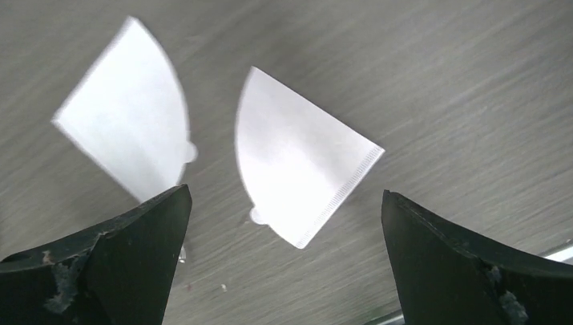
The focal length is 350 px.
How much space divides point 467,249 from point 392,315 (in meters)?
0.270

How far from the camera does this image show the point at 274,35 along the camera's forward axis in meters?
0.253

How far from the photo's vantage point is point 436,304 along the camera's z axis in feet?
0.313

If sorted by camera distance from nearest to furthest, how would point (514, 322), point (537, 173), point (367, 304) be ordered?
1. point (514, 322)
2. point (537, 173)
3. point (367, 304)

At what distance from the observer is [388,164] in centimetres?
27.4

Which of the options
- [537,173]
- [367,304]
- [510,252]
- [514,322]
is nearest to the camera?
[514,322]

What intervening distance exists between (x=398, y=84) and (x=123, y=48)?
0.214m

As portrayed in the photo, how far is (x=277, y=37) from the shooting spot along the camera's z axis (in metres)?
0.253

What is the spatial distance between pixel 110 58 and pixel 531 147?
33.3cm

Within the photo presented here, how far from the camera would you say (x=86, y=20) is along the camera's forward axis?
0.873ft

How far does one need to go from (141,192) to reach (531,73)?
1.063 feet

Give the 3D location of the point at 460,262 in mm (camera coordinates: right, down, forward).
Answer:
(41, 24, 82)

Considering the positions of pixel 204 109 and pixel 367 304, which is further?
pixel 367 304

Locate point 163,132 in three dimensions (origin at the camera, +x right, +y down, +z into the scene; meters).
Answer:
(-0.103, -0.025, 0.289)

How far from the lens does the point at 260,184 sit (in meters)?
0.292

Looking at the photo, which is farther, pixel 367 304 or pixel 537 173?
pixel 367 304

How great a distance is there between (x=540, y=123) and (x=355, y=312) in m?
0.221

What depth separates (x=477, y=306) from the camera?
0.246 feet

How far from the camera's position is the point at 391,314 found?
1.050 ft

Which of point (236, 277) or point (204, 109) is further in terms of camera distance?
point (236, 277)

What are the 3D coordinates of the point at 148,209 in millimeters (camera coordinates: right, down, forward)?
(-46, 15, 116)

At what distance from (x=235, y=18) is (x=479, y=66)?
0.589ft

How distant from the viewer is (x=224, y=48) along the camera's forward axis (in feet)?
0.855
